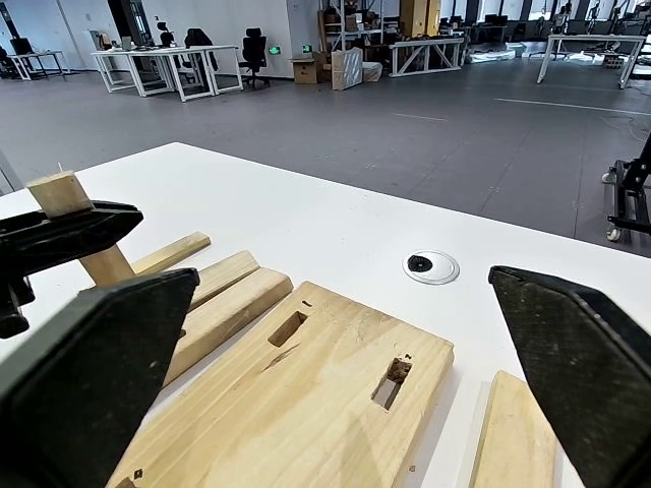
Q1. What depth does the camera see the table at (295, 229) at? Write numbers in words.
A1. forty-one centimetres

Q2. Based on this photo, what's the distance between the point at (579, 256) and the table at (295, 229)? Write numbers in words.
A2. thirty-two centimetres

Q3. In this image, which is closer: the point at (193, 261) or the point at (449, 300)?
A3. the point at (449, 300)

